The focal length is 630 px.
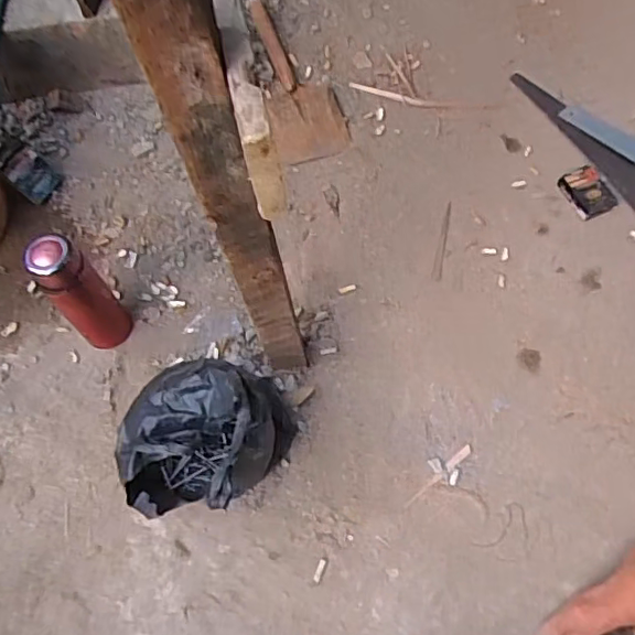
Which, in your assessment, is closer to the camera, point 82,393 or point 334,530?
point 334,530

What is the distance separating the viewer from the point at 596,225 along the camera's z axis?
3.511 feet

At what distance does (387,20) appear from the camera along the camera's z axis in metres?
1.291

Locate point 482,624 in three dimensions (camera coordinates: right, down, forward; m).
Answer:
(0.219, 0.409, 0.838)

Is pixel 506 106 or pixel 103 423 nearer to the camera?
pixel 103 423

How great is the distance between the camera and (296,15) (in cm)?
130.8

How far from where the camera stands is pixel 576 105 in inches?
46.65

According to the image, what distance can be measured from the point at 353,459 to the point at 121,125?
29.70 inches

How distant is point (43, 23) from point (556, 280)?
972 mm

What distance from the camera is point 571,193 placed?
1.096 m

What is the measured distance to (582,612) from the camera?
0.809 m

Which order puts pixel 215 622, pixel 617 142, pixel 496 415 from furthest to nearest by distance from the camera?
pixel 617 142 > pixel 496 415 > pixel 215 622

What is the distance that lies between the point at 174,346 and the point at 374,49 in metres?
0.725

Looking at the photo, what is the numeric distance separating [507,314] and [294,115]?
0.540 m

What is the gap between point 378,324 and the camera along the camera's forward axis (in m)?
1.038

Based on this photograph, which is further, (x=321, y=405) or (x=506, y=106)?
(x=506, y=106)

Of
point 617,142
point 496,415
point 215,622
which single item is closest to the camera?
point 215,622

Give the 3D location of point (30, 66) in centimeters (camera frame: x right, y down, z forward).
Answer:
(-52.0, -45.4, 113.9)

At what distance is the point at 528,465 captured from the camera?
3.047 ft

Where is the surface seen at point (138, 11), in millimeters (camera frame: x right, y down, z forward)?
(-116, -198, 408)

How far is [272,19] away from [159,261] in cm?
59.0

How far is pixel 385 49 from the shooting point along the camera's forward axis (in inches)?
49.58

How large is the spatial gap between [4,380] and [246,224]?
605mm
